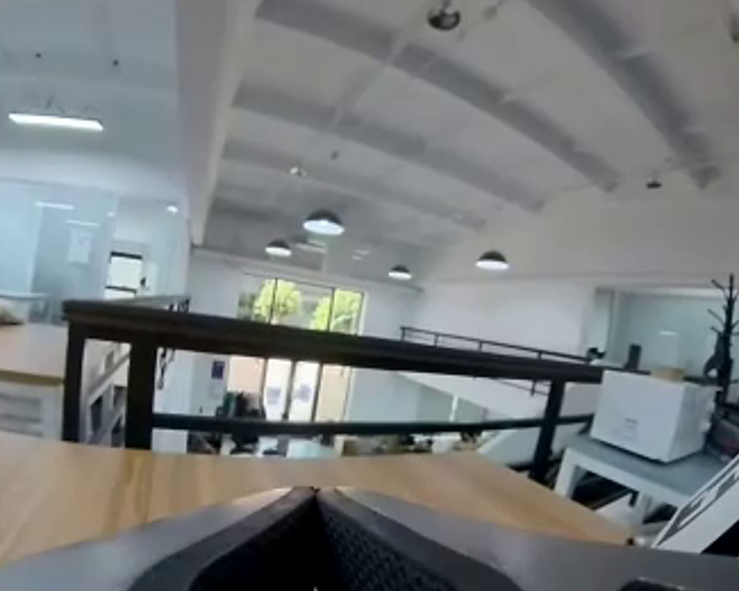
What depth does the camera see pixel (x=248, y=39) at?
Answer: 2954 millimetres
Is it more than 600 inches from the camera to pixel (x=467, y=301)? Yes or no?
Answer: No
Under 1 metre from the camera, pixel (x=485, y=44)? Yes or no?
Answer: No
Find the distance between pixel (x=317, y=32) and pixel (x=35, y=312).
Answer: 4839 millimetres
